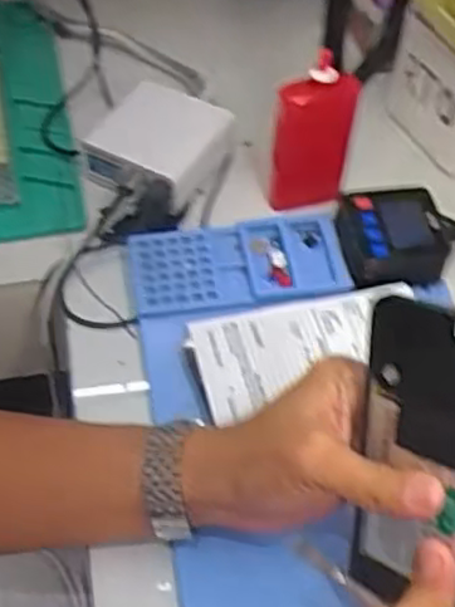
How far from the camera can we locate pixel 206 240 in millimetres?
612

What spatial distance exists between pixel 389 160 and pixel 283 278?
0.532 feet

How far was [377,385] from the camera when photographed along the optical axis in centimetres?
40.0

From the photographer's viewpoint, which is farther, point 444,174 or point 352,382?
point 444,174

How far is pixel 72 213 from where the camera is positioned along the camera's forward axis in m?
0.643

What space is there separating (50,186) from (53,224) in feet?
0.134

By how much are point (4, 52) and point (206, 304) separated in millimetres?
353

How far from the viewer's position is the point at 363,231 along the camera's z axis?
58.8 cm

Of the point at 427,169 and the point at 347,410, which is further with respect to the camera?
the point at 427,169

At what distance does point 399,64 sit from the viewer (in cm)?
68.5

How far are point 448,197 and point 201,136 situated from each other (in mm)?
202

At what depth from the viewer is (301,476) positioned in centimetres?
37.7

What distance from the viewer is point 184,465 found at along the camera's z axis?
0.422m

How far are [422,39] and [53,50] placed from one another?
32.2 centimetres

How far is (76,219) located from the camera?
63.9 cm

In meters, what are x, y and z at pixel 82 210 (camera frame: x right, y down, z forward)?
(-0.112, -0.070, 0.643)

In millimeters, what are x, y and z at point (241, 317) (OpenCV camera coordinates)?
(9, 10, 557)

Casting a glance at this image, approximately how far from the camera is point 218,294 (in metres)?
0.582

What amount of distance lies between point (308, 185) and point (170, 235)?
0.401 ft

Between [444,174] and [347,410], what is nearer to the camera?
[347,410]

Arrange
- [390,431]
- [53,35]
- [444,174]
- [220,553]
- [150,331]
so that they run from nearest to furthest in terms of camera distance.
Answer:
[390,431] < [220,553] < [150,331] < [444,174] < [53,35]

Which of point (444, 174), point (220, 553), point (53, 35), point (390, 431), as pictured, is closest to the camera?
point (390, 431)

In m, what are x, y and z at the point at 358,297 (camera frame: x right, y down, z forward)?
(0.088, -0.003, 0.570)
